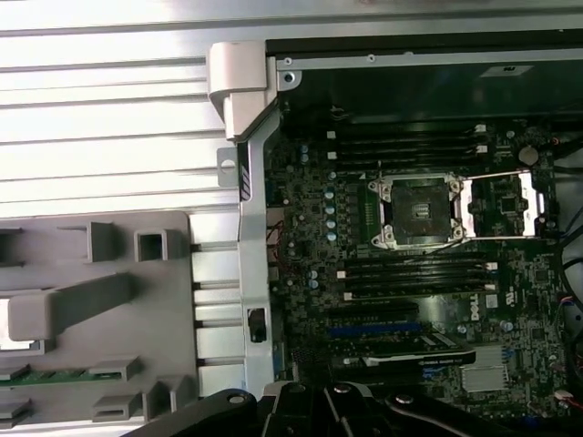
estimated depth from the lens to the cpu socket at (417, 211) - 0.36 m.
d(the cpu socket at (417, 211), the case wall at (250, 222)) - 0.21 m.
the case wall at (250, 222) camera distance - 0.22 m.
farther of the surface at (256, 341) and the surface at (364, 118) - The surface at (364, 118).
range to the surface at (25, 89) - 0.38 m.
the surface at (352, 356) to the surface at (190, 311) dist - 0.17 m.
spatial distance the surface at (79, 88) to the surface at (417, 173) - 0.36 m.
